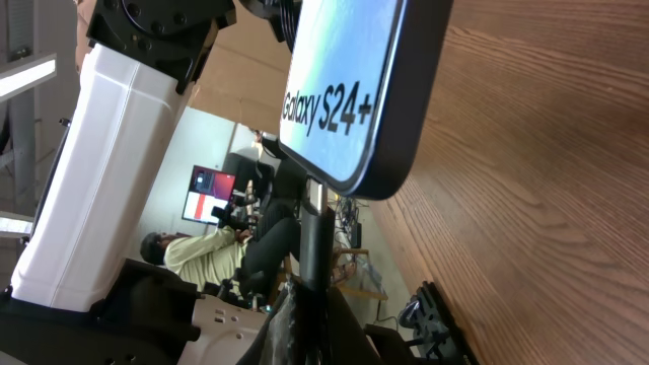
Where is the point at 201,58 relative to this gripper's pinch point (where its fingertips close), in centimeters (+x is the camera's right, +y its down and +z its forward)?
(-7.6, -11.3, 11.4)

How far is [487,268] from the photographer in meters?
0.44

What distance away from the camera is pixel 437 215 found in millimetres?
561

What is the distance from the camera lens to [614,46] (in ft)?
1.19

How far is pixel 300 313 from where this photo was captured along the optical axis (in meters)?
0.07

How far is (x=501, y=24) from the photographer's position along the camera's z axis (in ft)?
1.75

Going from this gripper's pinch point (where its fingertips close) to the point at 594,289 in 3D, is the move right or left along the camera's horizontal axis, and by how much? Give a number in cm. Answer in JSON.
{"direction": "right", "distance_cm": 26.8}

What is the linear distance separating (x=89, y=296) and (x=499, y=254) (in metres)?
0.45

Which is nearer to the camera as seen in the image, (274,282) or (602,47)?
(602,47)

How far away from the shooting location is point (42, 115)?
8.744 ft

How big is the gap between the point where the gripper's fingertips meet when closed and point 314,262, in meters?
0.01

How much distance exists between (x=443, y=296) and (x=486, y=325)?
0.08m

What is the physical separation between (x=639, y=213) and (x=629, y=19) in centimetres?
21.5

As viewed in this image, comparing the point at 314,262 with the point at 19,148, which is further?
the point at 19,148

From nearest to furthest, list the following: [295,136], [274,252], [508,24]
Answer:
1. [295,136]
2. [508,24]
3. [274,252]

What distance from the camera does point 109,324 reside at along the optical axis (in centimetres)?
23.8

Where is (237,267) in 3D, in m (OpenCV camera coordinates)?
(-0.476, 0.489, 1.872)

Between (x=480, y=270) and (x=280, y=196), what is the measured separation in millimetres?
3230

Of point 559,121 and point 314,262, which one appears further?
point 559,121

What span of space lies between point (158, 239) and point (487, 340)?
2.28 meters

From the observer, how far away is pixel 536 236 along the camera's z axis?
0.39 metres

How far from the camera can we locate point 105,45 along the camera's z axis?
7.45 inches

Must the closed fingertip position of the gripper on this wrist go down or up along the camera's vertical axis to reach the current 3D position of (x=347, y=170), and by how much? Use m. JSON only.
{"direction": "up", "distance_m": 0.036}

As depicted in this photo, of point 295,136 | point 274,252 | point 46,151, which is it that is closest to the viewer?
point 295,136

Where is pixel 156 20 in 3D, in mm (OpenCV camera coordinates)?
(-92, -90, 183)

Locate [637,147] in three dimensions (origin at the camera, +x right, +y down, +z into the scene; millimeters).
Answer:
(307, -33, 317)

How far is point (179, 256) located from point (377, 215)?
1669 millimetres
